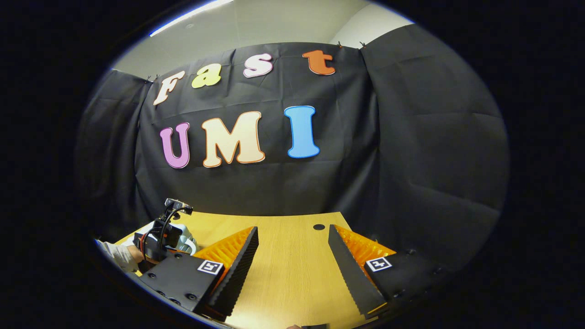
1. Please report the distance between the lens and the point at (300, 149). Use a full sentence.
From the lens, the point at (300, 149) is about 77.4 cm away.
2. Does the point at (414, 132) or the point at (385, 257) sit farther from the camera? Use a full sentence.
From the camera's viewpoint, the farther of the point at (414, 132) and the point at (385, 257) is the point at (414, 132).
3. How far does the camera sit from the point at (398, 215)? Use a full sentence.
The distance between the lens and the point at (398, 215) is 63.8 cm.
